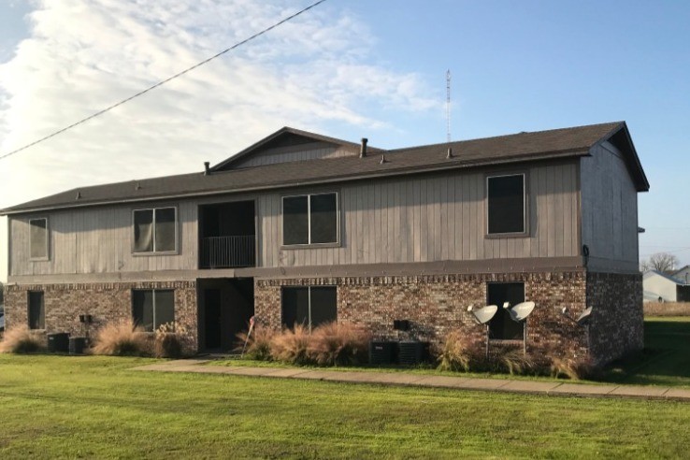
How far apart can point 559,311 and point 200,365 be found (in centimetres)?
930

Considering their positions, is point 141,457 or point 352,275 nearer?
point 141,457

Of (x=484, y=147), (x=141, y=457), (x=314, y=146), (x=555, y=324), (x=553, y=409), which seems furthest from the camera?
(x=314, y=146)

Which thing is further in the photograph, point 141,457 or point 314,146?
point 314,146

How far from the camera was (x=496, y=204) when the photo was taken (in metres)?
17.0

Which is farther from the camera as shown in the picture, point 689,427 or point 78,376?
point 78,376

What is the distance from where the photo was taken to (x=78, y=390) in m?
14.4

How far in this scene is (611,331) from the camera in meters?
17.7

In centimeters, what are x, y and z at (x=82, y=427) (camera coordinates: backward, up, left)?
(-1033, -288, 382)

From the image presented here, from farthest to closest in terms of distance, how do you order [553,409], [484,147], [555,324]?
[484,147] > [555,324] > [553,409]

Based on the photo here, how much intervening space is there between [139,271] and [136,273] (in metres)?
0.12

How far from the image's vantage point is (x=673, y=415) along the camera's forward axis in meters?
10.6

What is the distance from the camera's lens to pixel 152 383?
15164 millimetres

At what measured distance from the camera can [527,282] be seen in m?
16.3

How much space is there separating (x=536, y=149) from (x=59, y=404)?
11.4 m

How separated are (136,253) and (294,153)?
6169mm

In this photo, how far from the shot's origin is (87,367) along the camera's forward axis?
18.9 m

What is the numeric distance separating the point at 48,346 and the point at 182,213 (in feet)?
22.9

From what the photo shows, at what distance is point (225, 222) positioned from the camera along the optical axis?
78.2 feet

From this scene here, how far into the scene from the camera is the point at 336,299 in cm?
1944

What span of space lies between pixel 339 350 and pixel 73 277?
39.4 feet

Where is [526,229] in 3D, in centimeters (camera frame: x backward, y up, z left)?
(-1648, 1, -423)

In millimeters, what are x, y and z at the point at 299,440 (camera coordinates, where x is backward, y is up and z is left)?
(-9148, -2722, 585)
